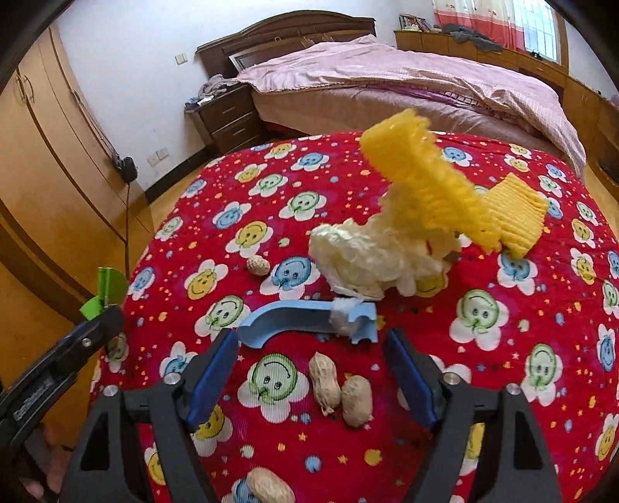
> Tell me the distance from the viewpoint to the point at (x=238, y=83). [inches]
approx. 48 in
> Please identify which of the point at (x=231, y=118) and the point at (x=194, y=260) is nearest the camera.
the point at (x=194, y=260)
> Depth estimate for the point at (x=503, y=339), please. [inches]
approx. 4 in
> How far is the point at (x=421, y=431) from where the picture was taken? [inches]
approx. 3 in
> Tell me how far it is between the point at (x=414, y=310) and the point at (x=194, y=260). [inches]
approx. 7 in
> Any idea how far the point at (x=421, y=431) is from the point at (x=238, y=83)? [inches]
approx. 74 in
> is the point at (x=132, y=187) more distant from the lens than the point at (x=414, y=310)
yes
